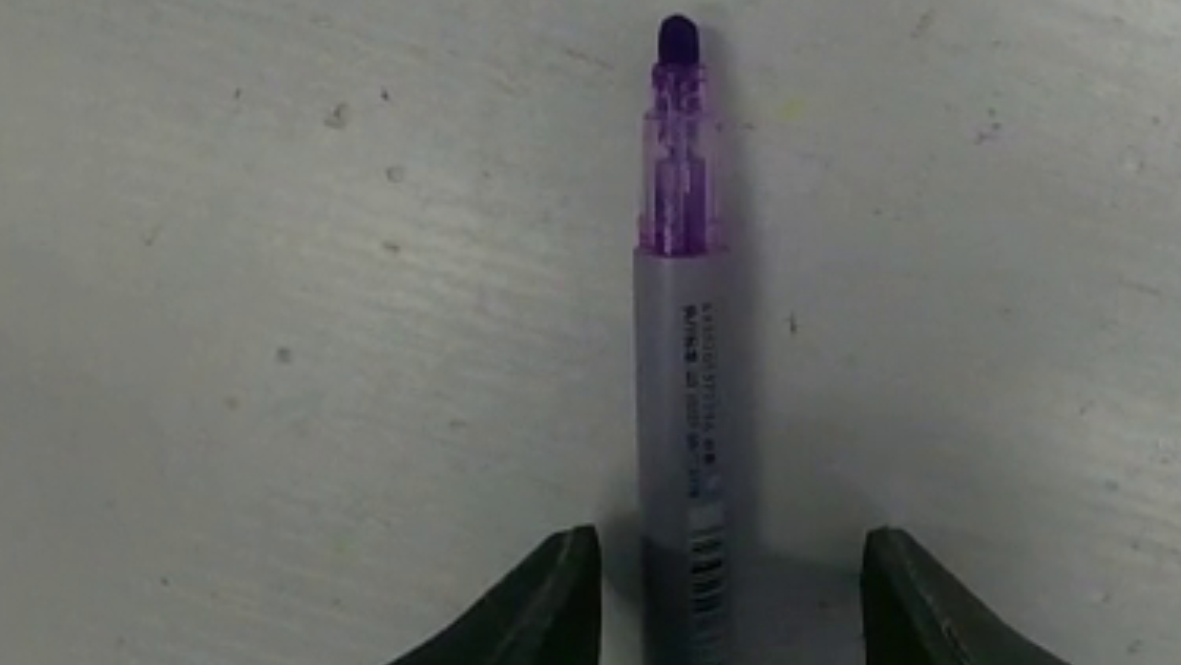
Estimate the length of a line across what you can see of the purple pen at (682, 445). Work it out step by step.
Real span ≈ 1.0 cm
Edges: (640, 446), (728, 445)
Apparent span = sqrt((728 - 640)^2 + (446 - 445)^2) = 88 px
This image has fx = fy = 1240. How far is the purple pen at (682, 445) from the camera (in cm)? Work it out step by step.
Depth = focal length * real span / apparent span = 1240 * 1.0 / 88 = 14.1 cm
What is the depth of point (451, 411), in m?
0.153
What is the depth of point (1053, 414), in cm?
14.4
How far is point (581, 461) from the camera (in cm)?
15.3
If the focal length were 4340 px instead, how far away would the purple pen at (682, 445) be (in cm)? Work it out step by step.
Depth = focal length * real span / apparent span = 4340 * 1.0 / 88 = 49.3 cm
